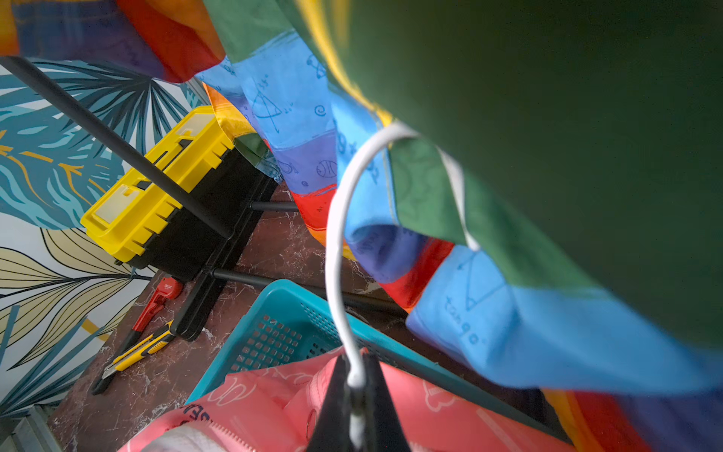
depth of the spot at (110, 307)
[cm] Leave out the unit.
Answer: 60.1
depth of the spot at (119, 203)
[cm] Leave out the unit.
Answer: 47.5
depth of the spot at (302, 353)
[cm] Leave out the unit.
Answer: 38.8
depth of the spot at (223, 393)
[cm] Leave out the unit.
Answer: 23.7
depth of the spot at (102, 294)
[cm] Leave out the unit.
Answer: 58.5
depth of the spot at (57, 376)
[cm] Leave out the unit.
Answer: 53.8
